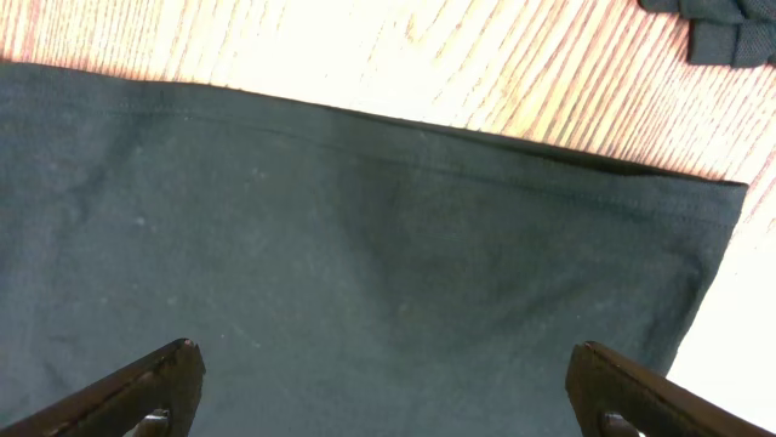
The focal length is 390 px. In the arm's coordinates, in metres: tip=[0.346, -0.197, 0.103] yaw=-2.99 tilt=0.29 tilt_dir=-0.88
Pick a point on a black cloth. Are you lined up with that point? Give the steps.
Black cloth: pixel (386, 260)
Going straight down, the gripper lands at: (418, 248)
Offset right in the image ≈ -0.017 m
Offset up in the image ≈ -0.007 m
Image right, in the arm's axes = (cos(yaw), sin(yaw)) = (cos(-2.99), sin(-2.99)) = (-0.989, -0.151)
Image up, in the arm's axes = (-sin(yaw), cos(yaw)) = (0.151, -0.989)
Move = offset right * image right + offset up * image up = -0.017 * (-0.989, -0.151) + (-0.007) * (0.151, -0.989) = (0.016, 0.009) m
Target = tip + move = (0.346, -0.197) + (0.016, 0.009) = (0.362, -0.188) m
Length of the move = sqrt(0.016^2 + 0.009^2) = 0.018 m
Lined up (within 0.02 m)? 0.018 < 0.02, so yes
